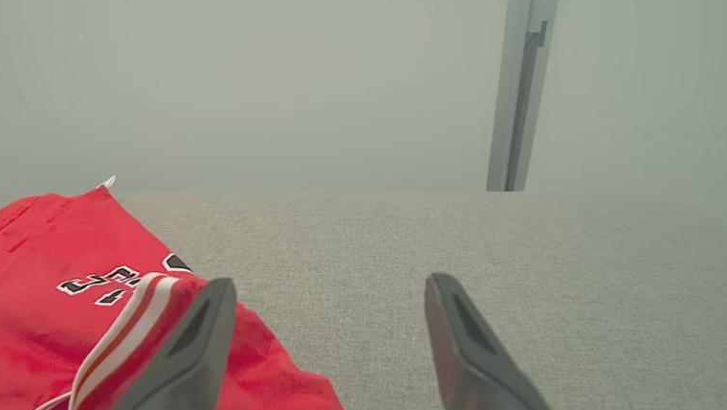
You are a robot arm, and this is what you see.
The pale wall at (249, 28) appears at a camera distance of 743 mm.
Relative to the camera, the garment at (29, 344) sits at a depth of 245 mm.
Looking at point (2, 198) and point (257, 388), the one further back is point (2, 198).
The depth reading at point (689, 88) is 762 mm.
